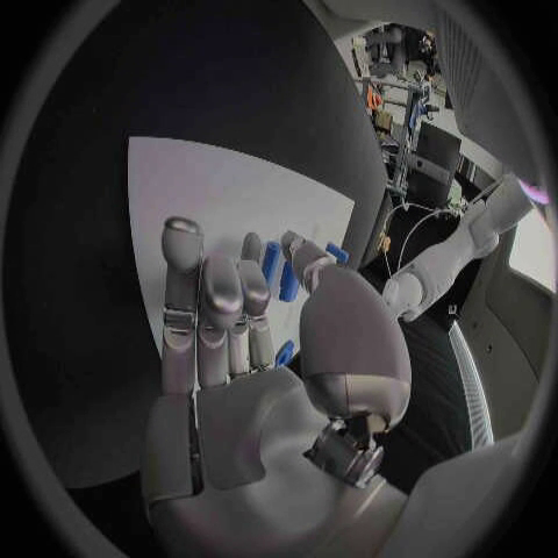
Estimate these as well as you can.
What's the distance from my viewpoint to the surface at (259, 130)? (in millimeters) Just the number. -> 115
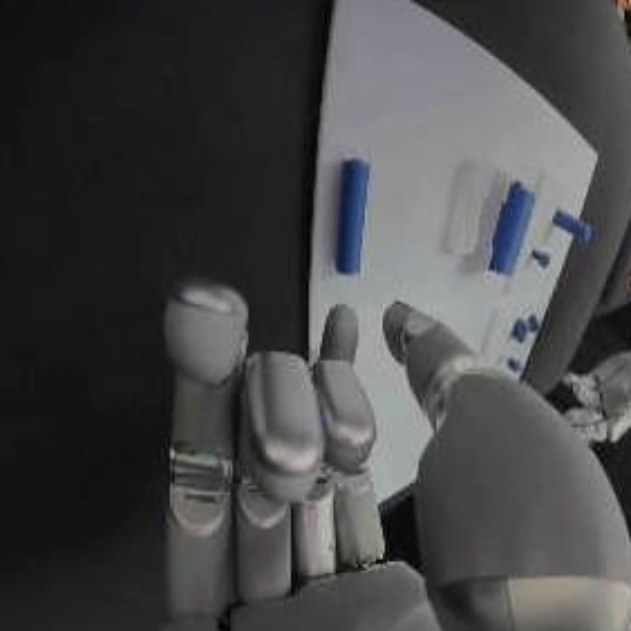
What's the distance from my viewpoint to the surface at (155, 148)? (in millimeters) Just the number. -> 124
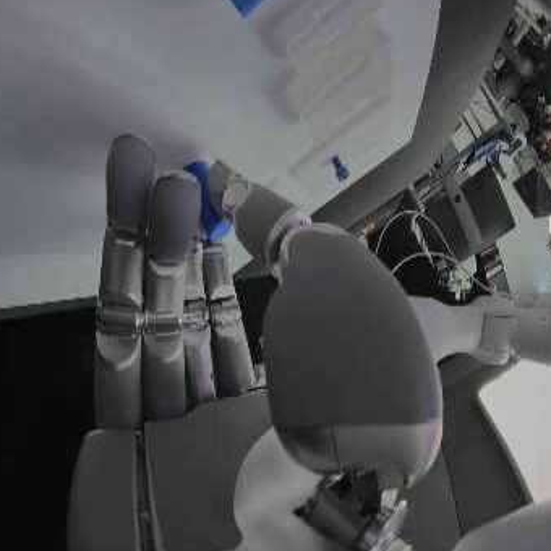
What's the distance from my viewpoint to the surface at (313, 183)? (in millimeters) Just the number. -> 257
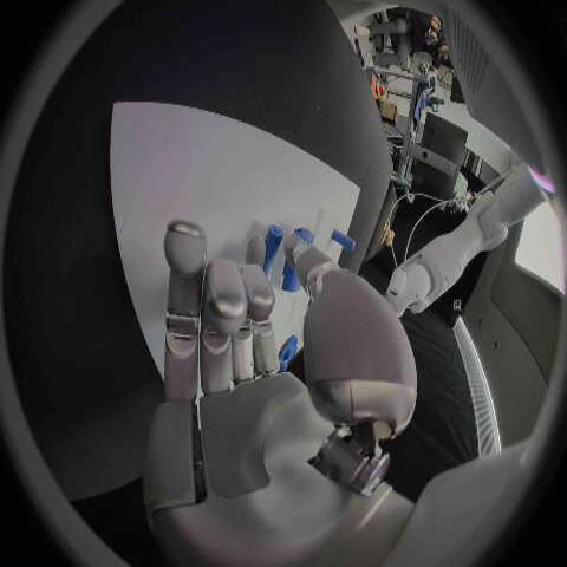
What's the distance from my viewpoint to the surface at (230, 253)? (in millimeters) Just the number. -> 142
